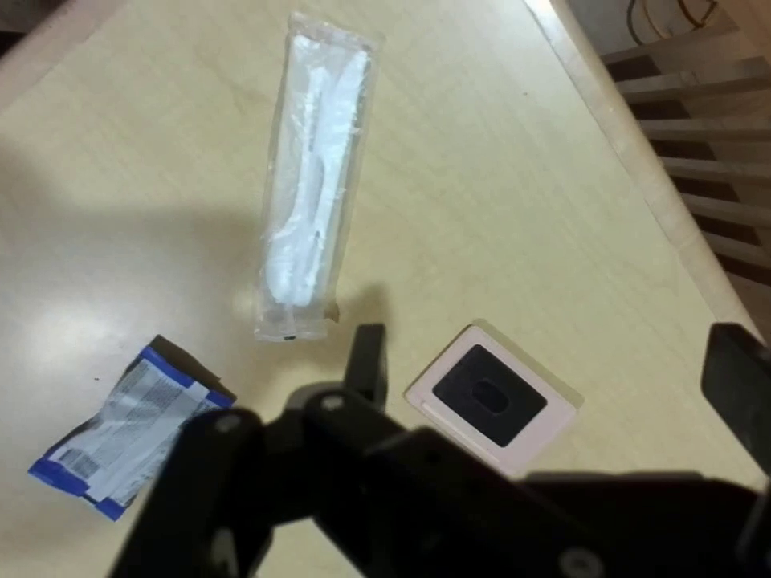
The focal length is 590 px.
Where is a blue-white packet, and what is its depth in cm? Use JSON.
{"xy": [139, 429], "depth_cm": 41.3}
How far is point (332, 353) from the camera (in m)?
0.428
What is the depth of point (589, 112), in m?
0.385
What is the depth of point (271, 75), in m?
0.361
